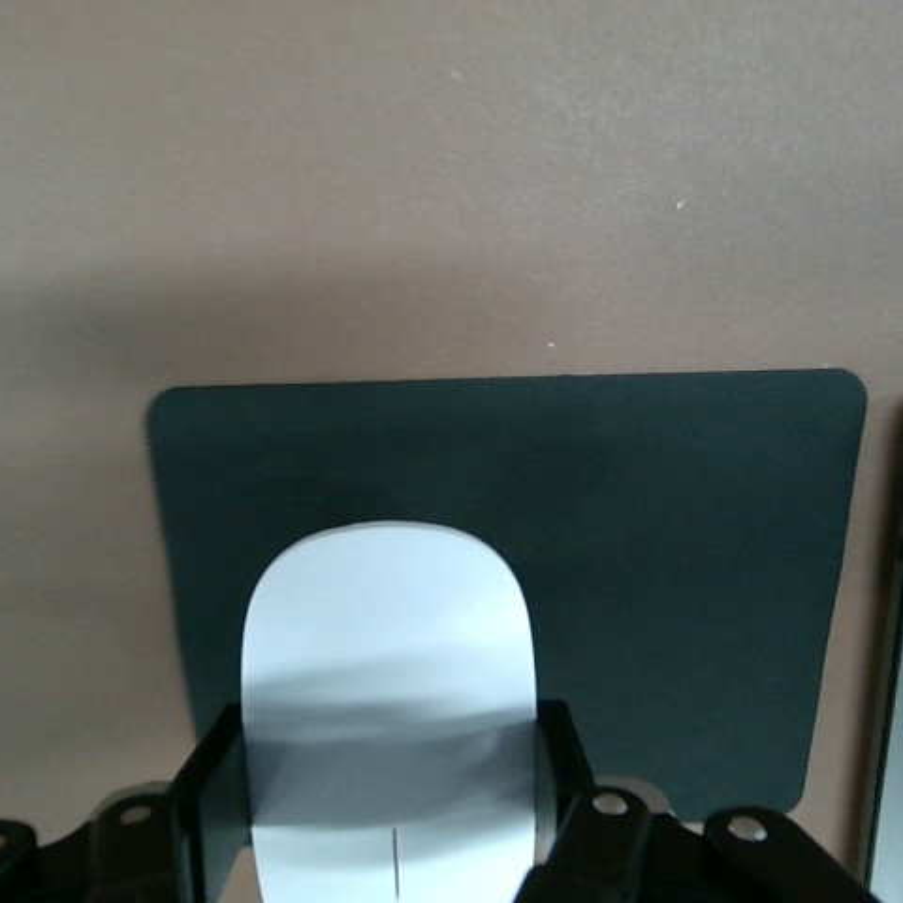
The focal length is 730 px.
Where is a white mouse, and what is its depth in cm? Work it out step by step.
Position in the image: (388, 678)
Edges: (243, 712), (535, 712)
Apparent size = 535 − 243 = 292 px
Actual size ≈ 5.9 cm
Distance from the camera = focal length × actual size / apparent size = 730 × 5.9 / 292 = 14.8 cm
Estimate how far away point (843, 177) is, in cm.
19.5
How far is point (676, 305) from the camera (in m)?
0.20
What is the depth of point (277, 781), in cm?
14.9
